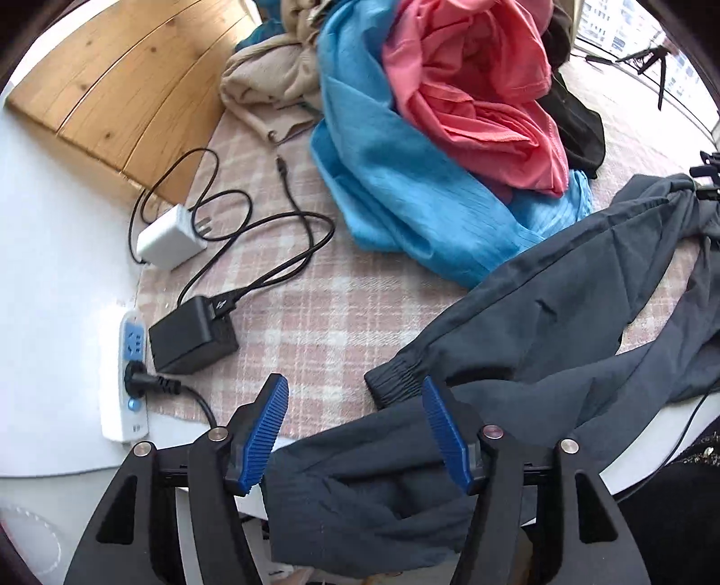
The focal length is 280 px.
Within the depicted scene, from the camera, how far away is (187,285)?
0.702ft

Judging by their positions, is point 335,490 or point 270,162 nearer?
point 335,490

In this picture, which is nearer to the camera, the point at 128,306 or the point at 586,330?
the point at 586,330

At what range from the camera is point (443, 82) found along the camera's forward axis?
0.134 meters

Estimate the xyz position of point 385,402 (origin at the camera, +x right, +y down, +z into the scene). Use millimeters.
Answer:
(19, 62, 167)

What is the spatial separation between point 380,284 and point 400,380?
0.068m

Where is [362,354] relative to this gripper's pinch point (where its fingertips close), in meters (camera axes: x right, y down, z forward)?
(0.005, -0.002, 0.053)

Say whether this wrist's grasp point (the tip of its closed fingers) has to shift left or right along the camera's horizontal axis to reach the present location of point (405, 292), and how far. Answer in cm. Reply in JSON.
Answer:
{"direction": "right", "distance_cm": 3.5}

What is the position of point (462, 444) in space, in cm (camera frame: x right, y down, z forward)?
(3.0, 3.9, 6.7)

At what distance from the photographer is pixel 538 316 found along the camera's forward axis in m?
0.153

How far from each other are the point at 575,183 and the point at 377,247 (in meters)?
0.184

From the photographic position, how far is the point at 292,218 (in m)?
0.219

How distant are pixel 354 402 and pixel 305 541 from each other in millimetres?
103

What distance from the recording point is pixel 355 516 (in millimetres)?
141

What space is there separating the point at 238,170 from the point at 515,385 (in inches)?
12.22

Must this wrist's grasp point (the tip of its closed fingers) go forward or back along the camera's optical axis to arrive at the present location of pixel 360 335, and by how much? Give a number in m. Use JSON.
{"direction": "forward", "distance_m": 0.056}

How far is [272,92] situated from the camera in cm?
22.1

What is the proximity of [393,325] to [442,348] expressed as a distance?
3.8 cm

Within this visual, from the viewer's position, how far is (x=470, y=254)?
0.527ft

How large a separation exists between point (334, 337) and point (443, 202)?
0.117 m

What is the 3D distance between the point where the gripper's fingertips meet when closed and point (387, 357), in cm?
5.4

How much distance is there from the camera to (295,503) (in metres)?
0.139

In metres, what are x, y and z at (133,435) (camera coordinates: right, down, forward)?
(-0.201, 0.118, 0.169)

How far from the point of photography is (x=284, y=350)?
19.4 cm

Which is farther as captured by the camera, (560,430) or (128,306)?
(128,306)

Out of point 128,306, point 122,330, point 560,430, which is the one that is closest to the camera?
point 560,430

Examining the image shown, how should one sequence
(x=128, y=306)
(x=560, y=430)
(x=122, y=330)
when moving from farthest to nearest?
(x=128, y=306) > (x=122, y=330) > (x=560, y=430)
